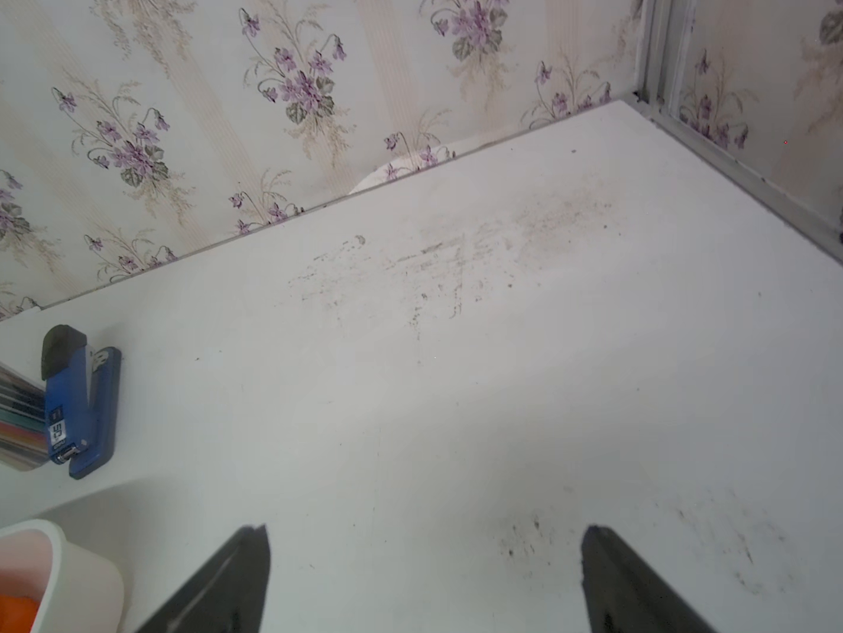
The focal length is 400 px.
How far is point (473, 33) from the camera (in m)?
0.483
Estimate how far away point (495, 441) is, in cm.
27.6
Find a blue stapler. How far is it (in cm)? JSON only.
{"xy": [78, 374], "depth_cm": 38.7}
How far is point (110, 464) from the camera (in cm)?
35.7
